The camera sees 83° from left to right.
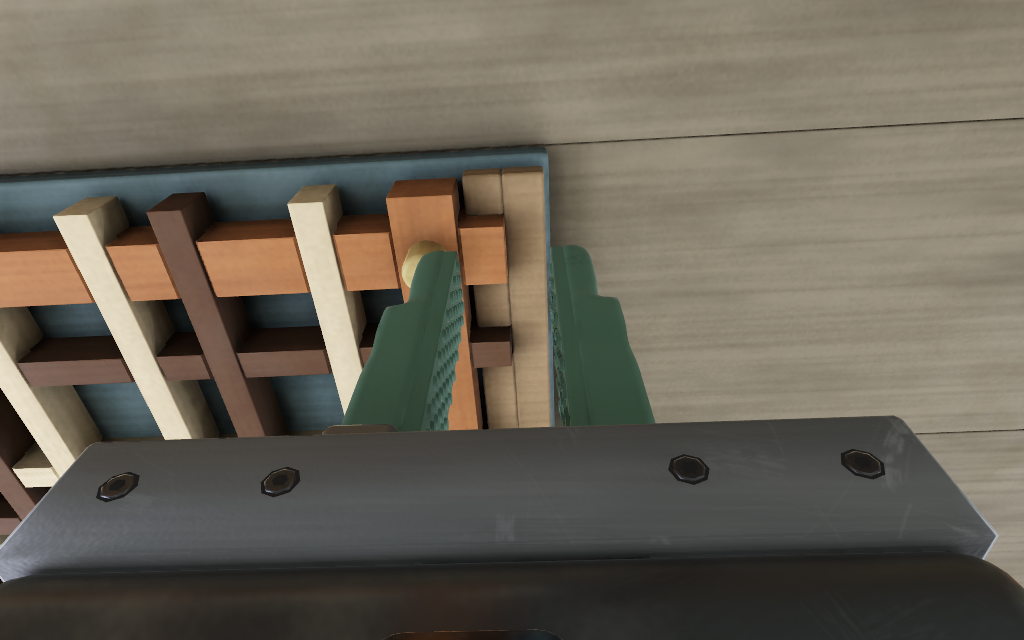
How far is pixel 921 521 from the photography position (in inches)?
2.46

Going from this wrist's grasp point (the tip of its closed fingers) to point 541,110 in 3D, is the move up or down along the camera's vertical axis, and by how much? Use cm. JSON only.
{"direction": "up", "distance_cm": 6.2}

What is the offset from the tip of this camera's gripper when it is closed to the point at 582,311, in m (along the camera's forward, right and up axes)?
(-0.038, 0.017, -0.010)

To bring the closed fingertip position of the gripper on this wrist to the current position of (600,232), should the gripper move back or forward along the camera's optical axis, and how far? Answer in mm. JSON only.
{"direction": "forward", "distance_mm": 63}

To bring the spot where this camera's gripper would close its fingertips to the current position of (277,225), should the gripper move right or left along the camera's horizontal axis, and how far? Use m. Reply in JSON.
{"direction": "left", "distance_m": 0.082}

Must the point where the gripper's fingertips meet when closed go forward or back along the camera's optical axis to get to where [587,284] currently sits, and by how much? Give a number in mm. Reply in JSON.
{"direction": "back", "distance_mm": 25}

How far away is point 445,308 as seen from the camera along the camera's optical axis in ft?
0.435

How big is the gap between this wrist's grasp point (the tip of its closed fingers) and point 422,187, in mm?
55

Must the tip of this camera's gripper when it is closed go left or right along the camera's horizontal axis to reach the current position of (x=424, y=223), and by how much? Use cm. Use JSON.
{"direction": "left", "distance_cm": 2.8}

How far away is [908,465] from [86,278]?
0.244 metres

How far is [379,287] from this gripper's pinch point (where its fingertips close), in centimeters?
6.4

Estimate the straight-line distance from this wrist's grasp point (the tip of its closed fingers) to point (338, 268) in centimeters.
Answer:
7.2

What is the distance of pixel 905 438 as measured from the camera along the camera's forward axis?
2.86 inches

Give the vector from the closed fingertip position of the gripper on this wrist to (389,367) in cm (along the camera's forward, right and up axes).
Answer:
(-5.1, -2.2, -2.1)

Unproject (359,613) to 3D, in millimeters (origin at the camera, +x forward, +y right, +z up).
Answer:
(56, -15, -28)

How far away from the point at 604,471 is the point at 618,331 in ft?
0.172

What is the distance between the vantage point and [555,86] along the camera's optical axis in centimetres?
19.8

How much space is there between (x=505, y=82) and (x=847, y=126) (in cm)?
12.2

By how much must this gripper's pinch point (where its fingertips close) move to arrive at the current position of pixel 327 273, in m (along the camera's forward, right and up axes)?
(0.041, -0.064, 0.005)

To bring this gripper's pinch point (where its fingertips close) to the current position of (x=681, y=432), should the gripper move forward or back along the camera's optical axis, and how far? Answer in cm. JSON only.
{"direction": "back", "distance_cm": 8.8}
